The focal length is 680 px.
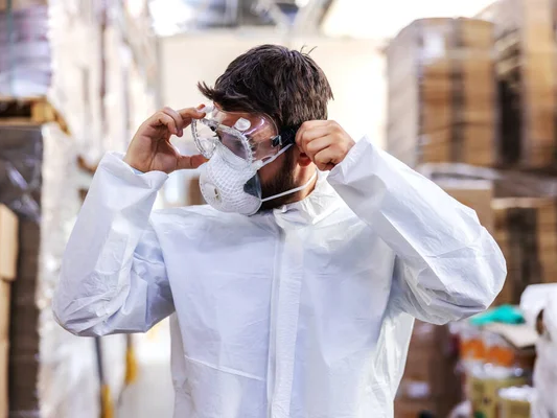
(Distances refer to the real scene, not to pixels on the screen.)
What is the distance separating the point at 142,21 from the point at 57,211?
254 centimetres

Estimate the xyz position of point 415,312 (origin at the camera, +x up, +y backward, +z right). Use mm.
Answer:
(-213, -1405, 281)

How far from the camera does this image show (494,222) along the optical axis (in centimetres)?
398

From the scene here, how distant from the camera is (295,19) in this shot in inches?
274

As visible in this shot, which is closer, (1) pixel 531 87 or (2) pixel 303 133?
(2) pixel 303 133

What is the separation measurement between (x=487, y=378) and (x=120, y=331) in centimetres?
201

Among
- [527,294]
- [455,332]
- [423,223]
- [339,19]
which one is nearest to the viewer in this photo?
[423,223]

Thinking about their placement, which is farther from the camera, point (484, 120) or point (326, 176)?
point (484, 120)

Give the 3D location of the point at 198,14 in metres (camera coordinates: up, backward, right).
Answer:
(1.93, -6.77, -0.80)

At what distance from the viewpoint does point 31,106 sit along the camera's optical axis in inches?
98.3

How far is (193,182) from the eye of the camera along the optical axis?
5218mm

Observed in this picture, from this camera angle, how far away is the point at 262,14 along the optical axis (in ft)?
23.2

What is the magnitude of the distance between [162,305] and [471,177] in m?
2.88

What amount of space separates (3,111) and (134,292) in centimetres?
147

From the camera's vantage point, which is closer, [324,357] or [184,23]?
[324,357]

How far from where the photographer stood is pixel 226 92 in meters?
1.37

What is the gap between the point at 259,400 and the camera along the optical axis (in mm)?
1353

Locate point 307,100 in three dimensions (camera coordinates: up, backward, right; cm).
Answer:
(22, -141, 6)

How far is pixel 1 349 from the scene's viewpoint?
2338mm

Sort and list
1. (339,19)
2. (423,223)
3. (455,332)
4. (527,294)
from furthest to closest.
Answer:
(339,19) > (455,332) > (527,294) > (423,223)

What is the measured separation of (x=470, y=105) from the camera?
3954 millimetres

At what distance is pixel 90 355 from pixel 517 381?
205 cm

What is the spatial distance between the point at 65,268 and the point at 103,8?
255 centimetres
